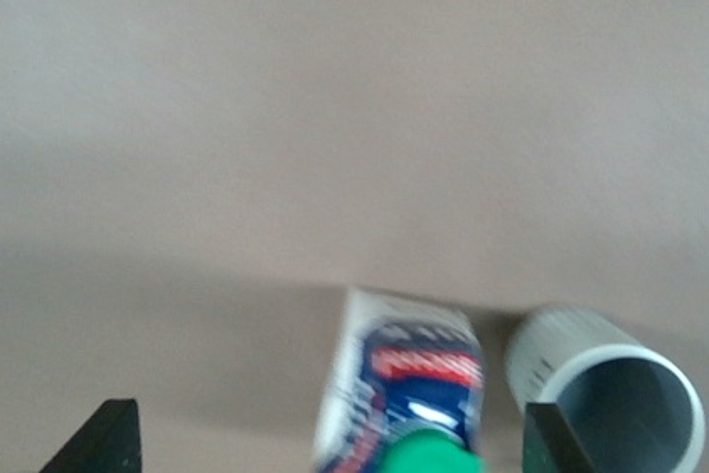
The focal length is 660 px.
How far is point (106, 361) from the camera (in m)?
0.424
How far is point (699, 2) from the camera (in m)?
0.402
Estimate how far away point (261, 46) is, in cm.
40.8
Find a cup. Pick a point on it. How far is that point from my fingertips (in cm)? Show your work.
Where the fingertips would meet: at (331, 440), depth ≈ 16.4 cm
Cup: at (634, 413), depth ≈ 38.1 cm
Ahead = object depth - fingertip depth = 38.1 - 16.4 = 21.7 cm
Right of the fingertips ≈ 16.4 cm
Down from the fingertips ≈ 6.6 cm
Distance = √(ahead² + right² + down²) = √(21.7² + 16.4² + 6.6²) = 28.0 cm
